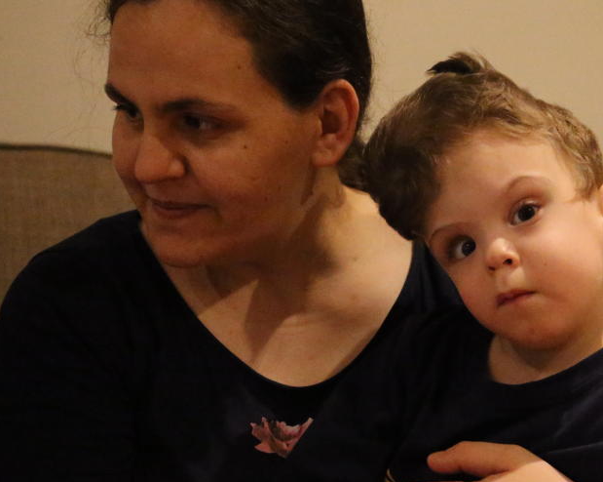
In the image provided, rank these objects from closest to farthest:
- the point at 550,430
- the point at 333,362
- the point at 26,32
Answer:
the point at 550,430 → the point at 333,362 → the point at 26,32

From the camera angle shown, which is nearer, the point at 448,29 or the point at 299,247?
the point at 299,247

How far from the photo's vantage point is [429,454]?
102 centimetres

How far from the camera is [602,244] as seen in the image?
95cm

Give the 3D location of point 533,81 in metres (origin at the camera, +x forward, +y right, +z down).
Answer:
(1.95, 0.45, -0.31)

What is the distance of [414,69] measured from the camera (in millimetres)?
1853

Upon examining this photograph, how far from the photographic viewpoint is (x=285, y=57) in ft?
3.32

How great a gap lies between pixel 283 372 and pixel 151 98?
0.34 metres

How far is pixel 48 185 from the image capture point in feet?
4.66

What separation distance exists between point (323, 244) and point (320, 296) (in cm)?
6

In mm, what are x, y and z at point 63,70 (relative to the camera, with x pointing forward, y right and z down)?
(1639, -376, -269)

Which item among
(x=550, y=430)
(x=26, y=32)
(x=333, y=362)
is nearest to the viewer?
(x=550, y=430)

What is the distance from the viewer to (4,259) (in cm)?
137

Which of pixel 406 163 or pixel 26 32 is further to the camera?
pixel 26 32

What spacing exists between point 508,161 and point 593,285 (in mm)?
140

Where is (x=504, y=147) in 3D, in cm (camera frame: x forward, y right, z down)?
(95, 19, -9)

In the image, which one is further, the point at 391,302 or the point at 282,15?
the point at 391,302

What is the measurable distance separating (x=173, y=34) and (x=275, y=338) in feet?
1.21

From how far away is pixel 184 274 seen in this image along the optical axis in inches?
45.3

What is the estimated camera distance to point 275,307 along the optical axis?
3.86 feet

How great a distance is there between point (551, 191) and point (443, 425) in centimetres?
26

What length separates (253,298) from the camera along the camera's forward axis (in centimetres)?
117

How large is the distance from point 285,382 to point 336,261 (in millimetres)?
169
